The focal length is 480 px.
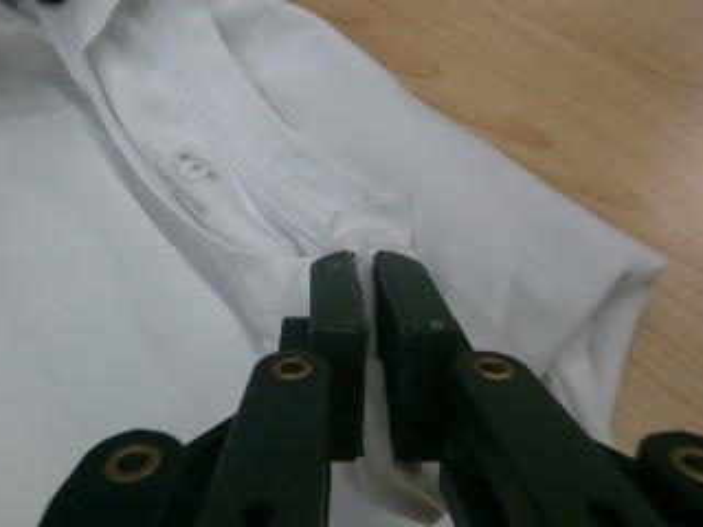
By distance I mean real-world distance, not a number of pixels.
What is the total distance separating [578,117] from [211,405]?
0.16 m

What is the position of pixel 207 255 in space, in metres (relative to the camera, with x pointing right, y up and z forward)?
(-0.042, 0.002, 0.138)

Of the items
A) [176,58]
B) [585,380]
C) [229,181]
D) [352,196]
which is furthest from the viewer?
[176,58]

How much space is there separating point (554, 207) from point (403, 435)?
7.0 centimetres

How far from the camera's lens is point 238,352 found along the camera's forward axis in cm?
12.1

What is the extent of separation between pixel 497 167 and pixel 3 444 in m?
0.15

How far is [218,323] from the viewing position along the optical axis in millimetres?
126

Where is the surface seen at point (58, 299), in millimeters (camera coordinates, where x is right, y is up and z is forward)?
(-90, -11, 142)

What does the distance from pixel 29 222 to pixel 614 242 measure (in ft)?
0.57

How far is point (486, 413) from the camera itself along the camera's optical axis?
0.06 metres

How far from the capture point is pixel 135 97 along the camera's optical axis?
161mm

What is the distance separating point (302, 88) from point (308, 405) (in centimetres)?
12.6

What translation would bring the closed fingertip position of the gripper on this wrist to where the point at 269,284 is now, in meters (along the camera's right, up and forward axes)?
(-0.022, 0.001, 0.001)

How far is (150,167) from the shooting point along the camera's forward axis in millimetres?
153

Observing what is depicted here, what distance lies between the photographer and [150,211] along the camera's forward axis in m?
0.15

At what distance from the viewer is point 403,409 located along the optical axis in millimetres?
77

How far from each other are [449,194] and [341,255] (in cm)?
3.7

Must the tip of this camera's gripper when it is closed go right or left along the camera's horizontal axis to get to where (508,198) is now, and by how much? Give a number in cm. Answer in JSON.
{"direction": "right", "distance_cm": 3.5}

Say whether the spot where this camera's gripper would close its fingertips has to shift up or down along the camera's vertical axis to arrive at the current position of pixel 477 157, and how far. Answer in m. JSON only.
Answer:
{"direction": "up", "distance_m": 0.035}

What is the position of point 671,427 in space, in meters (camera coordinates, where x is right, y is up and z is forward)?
(0.082, -0.042, 0.127)

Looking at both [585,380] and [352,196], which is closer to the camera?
[585,380]

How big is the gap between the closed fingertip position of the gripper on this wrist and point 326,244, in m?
0.01

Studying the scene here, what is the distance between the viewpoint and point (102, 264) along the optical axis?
0.15 metres

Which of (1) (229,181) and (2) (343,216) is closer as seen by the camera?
(2) (343,216)

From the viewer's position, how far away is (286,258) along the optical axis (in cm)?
11.5

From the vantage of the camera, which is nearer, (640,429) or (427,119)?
(640,429)

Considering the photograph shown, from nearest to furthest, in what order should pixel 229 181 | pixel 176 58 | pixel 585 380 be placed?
pixel 585 380 < pixel 229 181 < pixel 176 58
